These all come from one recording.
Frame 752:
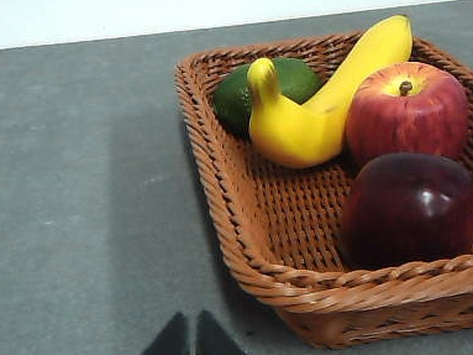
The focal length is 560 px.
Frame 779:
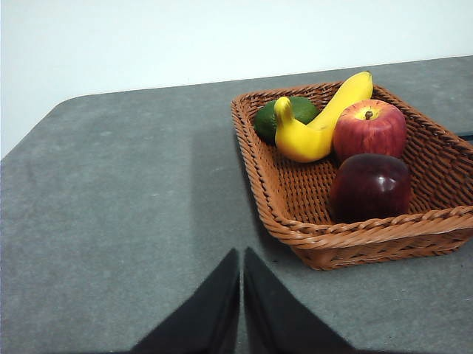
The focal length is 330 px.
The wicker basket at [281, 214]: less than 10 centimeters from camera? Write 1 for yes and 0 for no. 0
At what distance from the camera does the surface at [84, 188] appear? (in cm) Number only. 38.8
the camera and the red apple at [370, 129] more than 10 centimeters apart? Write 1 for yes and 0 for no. 1
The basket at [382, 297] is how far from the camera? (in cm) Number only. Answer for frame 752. 21.4
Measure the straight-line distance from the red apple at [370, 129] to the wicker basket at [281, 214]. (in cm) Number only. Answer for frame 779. 14.5
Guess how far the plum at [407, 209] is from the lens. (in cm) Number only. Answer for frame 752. 26.1
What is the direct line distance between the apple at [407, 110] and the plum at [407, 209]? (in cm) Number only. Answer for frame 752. 8.5
